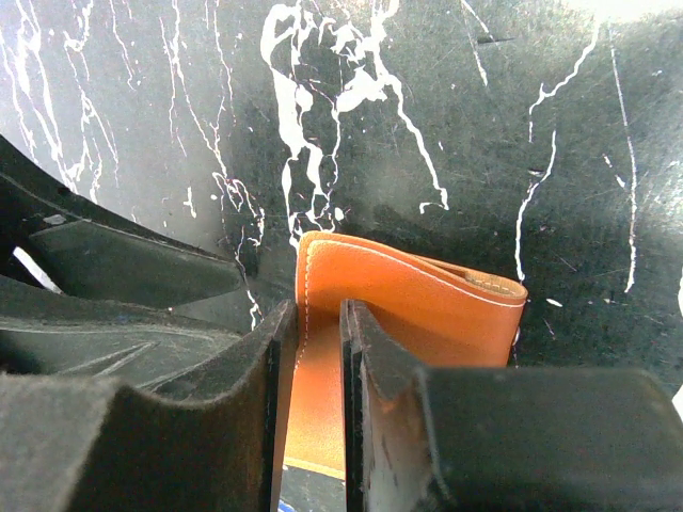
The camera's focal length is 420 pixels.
<question>Tell me how far into the scene pixel column 334, row 26 sits, measured from the camera.</question>
<answer>Approx. 13.2 cm</answer>
<question>Tell me how far into the scene pixel column 489, row 227 sits, measured from the camera.</question>
<answer>Approx. 12.8 cm</answer>
<question>Tell me how far into the scene pixel column 379, row 291 sits, measured from the camera.</question>
<answer>Approx. 13.9 cm</answer>
<question>Tell me how far into the scene pixel column 412, row 332 sits, measured from the camera.</question>
<answer>Approx. 13.7 cm</answer>
<question>Tell me how far into the scene pixel column 512, row 270 sits, measured from the camera.</question>
<answer>Approx. 12.9 cm</answer>
<question>Tell me how far into the scene pixel column 261, row 483 sits, measured from the camera.</question>
<answer>Approx. 7.8 cm</answer>
<question>I want to know how far pixel column 489, row 227 is from pixel column 412, row 332.</question>
<answer>Approx. 4.1 cm</answer>
<question>what is distance of pixel column 113, row 251 to the camera</question>
<answer>Approx. 17.7 cm</answer>
